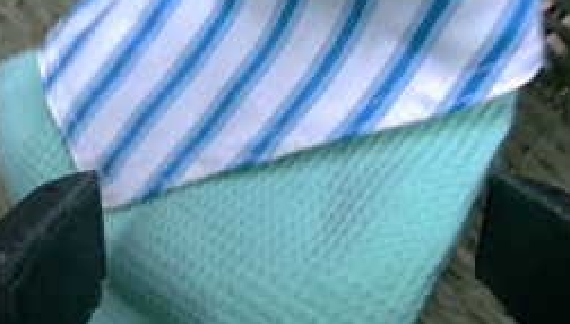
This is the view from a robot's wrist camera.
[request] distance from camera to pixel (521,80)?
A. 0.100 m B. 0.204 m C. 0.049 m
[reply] A.
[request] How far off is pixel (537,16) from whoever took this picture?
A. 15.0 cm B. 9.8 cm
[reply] B.
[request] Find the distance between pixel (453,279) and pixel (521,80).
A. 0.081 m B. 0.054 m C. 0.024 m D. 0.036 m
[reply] A.
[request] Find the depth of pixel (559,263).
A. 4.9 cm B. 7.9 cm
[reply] B.
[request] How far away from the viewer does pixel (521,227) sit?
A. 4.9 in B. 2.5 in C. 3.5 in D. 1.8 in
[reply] C.
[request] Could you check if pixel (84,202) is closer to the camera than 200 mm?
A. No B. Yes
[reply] B.
